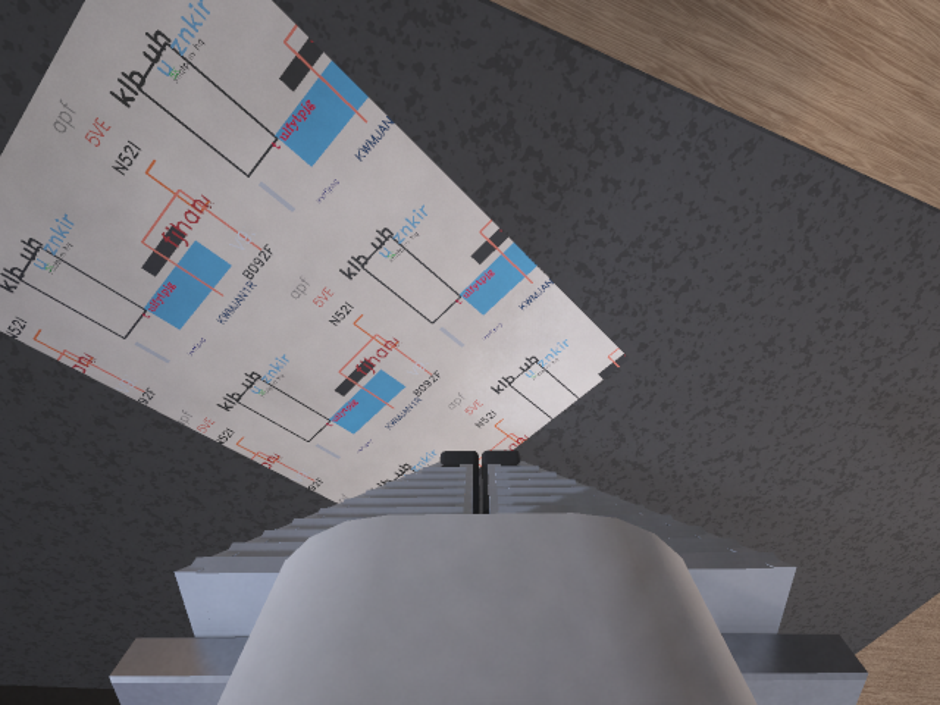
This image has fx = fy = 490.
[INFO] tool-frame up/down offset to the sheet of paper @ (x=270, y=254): Up by 18 millimeters.
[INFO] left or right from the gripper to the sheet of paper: Left.
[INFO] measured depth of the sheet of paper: 242 millimeters.
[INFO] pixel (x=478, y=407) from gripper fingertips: 204 millimeters.
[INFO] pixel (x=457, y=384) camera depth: 297 millimeters.
